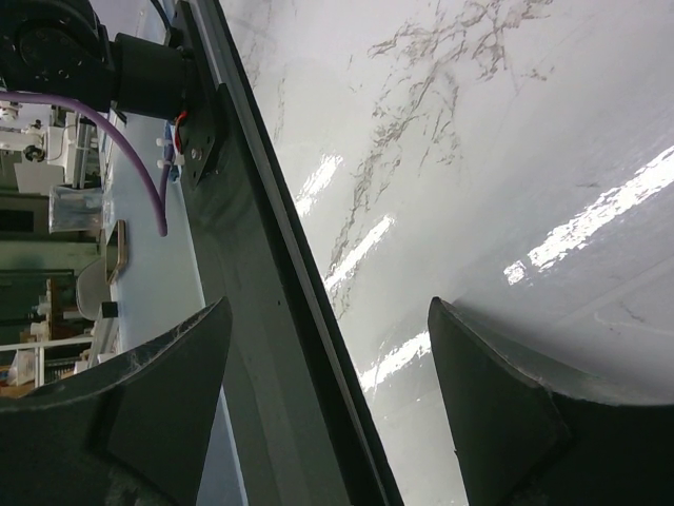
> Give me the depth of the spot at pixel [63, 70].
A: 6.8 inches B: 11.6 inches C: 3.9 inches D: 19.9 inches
B: 11.6 inches
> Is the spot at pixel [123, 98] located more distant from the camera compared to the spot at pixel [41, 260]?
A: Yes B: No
B: No
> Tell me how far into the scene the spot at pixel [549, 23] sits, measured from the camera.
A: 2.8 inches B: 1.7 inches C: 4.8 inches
C: 4.8 inches
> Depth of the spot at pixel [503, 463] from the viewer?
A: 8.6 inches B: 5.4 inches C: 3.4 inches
C: 3.4 inches
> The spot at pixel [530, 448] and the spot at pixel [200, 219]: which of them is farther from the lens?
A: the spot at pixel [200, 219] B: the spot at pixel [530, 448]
A: the spot at pixel [200, 219]
